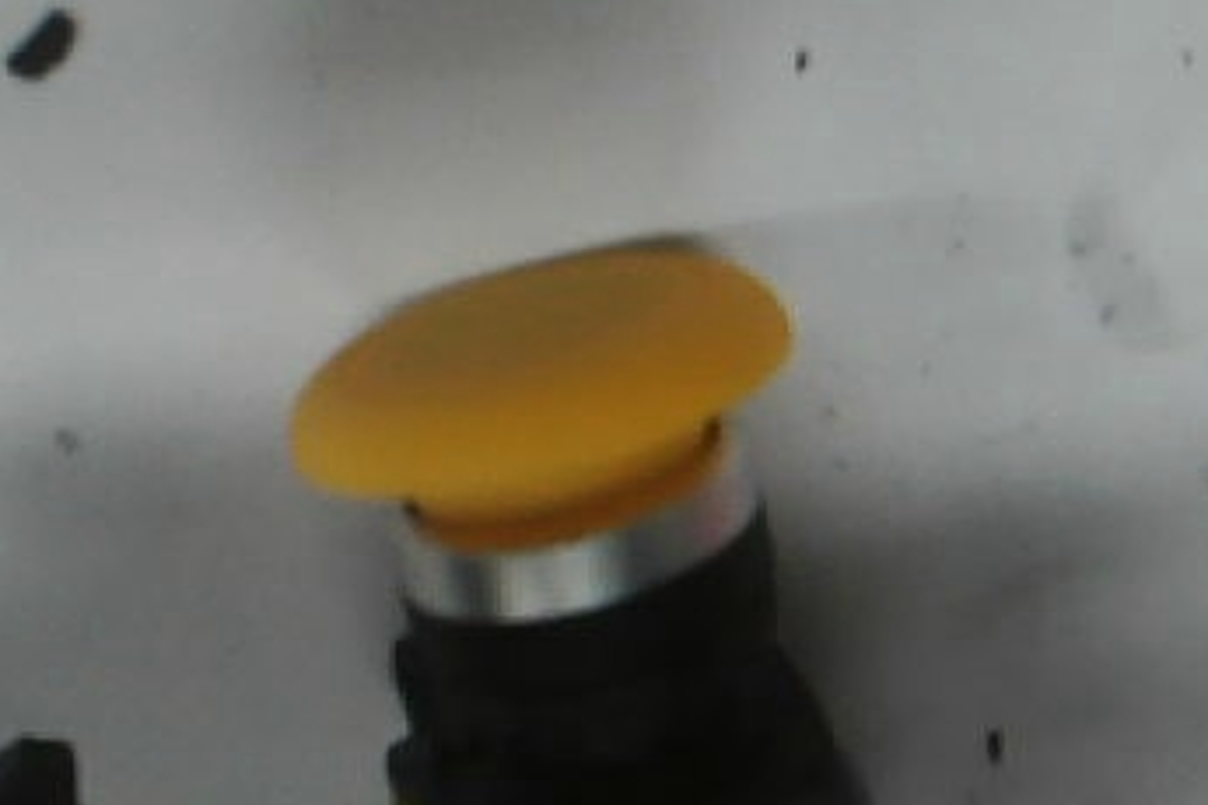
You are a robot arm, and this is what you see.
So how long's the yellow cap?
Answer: 37 millimeters.
